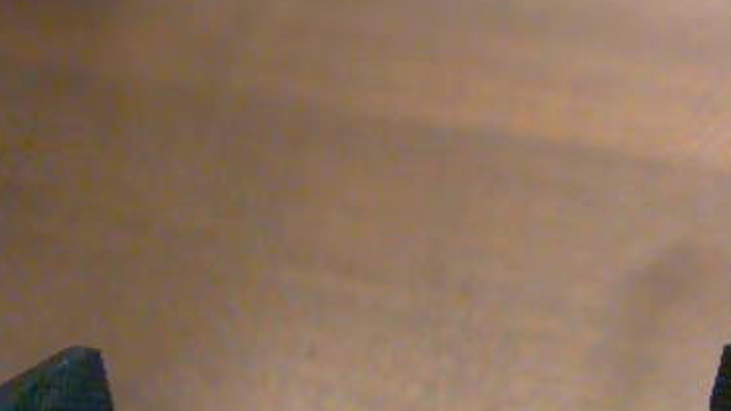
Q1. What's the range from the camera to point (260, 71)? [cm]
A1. 48 centimetres

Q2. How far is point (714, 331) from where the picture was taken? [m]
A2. 0.38 metres

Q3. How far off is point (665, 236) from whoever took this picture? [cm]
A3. 40 centimetres

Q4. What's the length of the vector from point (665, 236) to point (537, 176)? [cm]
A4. 9 centimetres

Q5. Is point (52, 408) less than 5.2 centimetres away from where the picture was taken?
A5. No

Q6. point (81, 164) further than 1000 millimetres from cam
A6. No

